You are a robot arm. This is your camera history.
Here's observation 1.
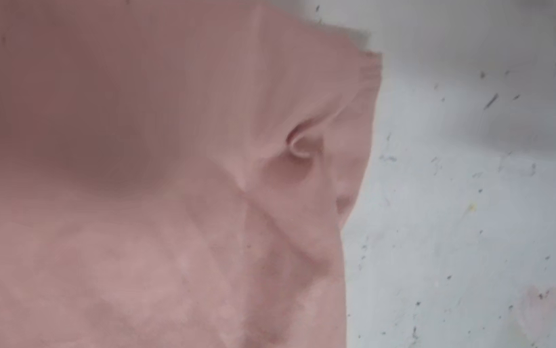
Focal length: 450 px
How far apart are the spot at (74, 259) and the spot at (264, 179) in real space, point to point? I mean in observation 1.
7.3 cm.
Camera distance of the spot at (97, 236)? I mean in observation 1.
12.7 cm.
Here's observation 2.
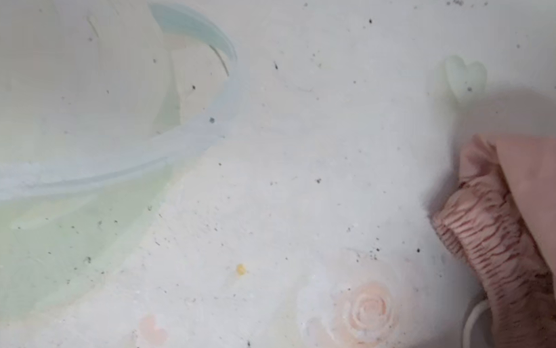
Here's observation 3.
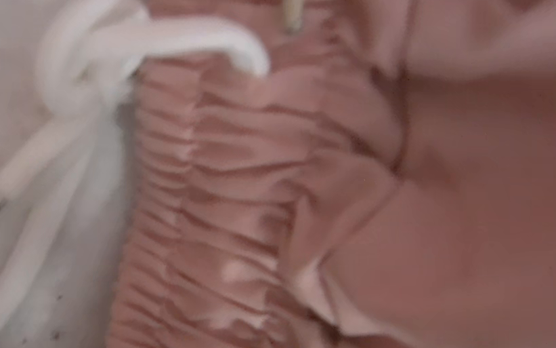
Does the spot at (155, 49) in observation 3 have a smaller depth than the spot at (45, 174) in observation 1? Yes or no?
Yes.
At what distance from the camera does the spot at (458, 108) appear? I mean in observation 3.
8.5 cm.
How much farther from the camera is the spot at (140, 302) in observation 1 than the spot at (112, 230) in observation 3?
5.4 cm.
